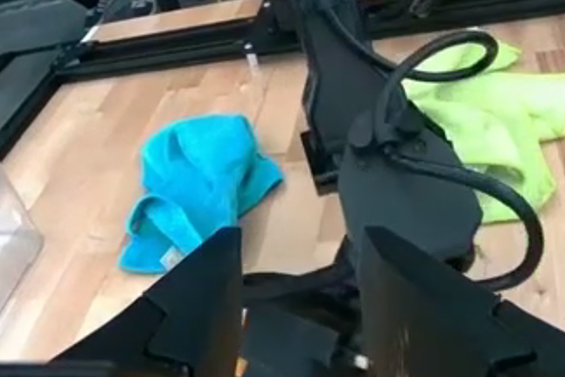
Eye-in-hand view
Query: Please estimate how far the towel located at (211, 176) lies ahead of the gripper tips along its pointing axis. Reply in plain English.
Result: Projected onto the approach axis, the distance from the fingertips to the towel located at (211, 176) comes to 361 mm.
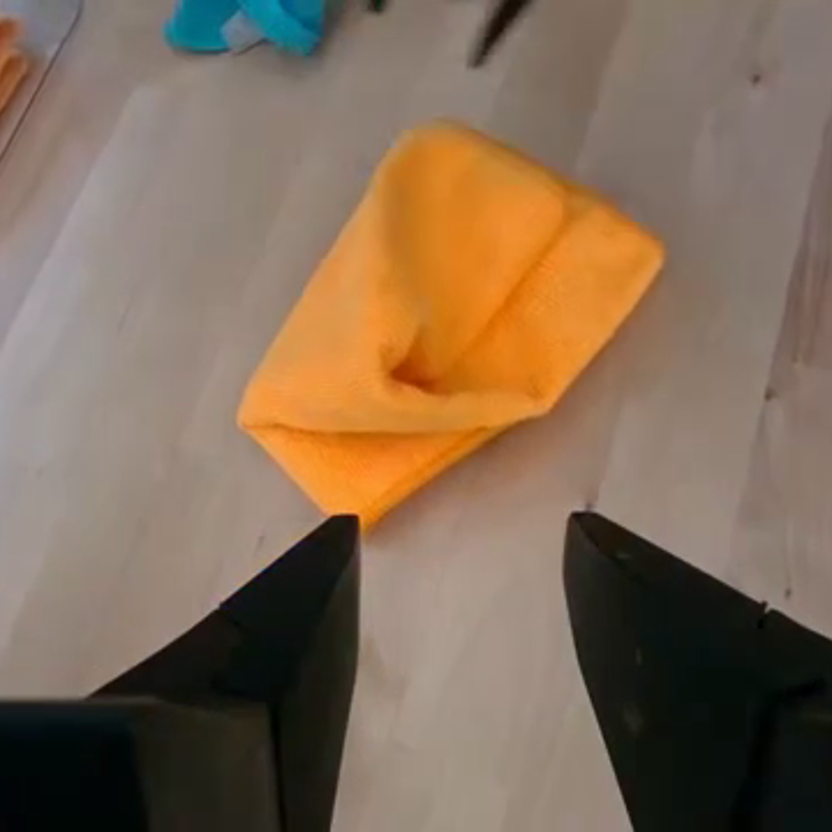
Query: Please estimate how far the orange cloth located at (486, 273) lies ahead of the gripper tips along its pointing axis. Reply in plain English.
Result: Projected onto the approach axis, the distance from the fingertips to the orange cloth located at (486, 273) comes to 204 mm.
